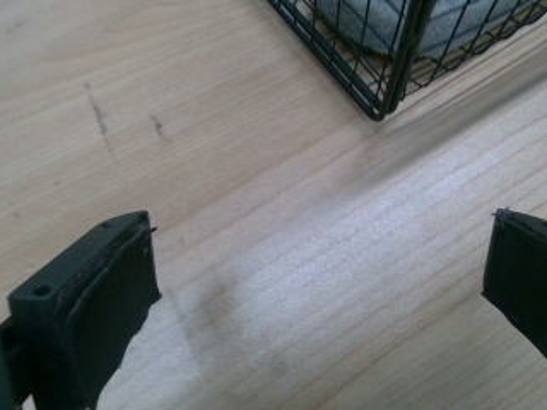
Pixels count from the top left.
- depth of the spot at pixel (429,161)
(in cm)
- about 13.4 centimeters
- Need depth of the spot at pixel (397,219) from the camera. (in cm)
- about 12.8 centimeters
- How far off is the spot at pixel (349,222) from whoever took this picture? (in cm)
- about 12.9 centimeters
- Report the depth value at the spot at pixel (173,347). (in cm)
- about 12.0 centimeters
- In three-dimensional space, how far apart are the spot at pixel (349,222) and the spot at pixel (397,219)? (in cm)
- about 1.7 centimeters
